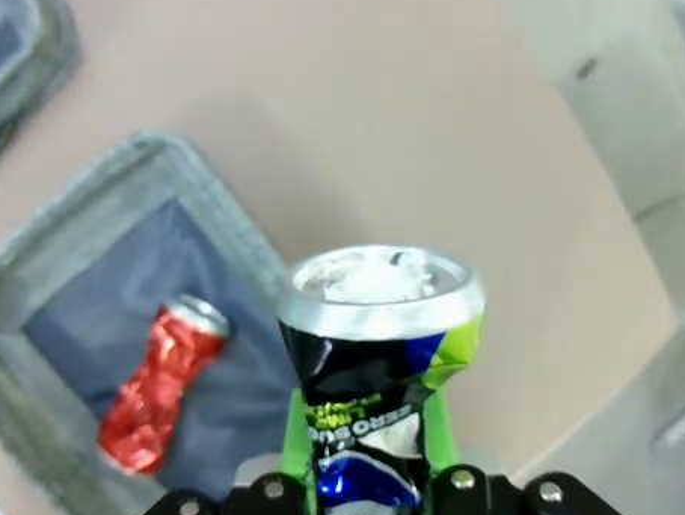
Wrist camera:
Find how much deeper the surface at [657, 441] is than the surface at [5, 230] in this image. approximately 120.9 cm
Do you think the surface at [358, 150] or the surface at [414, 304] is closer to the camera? the surface at [414, 304]
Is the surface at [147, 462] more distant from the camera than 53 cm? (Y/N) N
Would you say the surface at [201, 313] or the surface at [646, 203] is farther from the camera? the surface at [646, 203]
